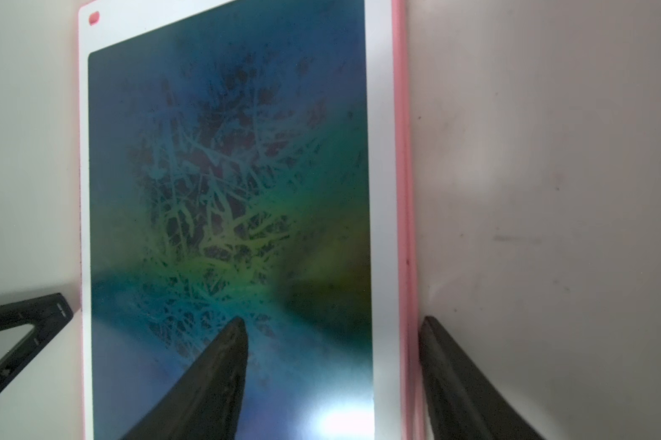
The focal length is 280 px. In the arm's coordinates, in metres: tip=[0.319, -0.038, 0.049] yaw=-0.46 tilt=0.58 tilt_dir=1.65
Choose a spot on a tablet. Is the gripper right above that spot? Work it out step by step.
Tablet: at (245, 143)
Spot straight below the gripper: (341, 330)
Gap right in the image: about -0.039 m
Gap up in the image: about 0.065 m
Image right, in the arm's axes = (cos(yaw), sin(yaw)) = (cos(-0.46), sin(-0.46)) = (0.896, -0.444)
Image up, in the arm's axes = (-sin(yaw), cos(yaw)) = (0.444, 0.896)
Move = gap right * image right + gap up * image up = -0.039 * (0.896, -0.444) + 0.065 * (0.444, 0.896) = (-0.006, 0.076) m
New position = tip + move = (0.319, -0.038) + (-0.006, 0.076) = (0.313, 0.038) m
Distance to move = sqrt((-0.006)^2 + 0.076^2) = 0.076 m
Lined up (within 0.02 m)? 0.076 >= 0.02, so no
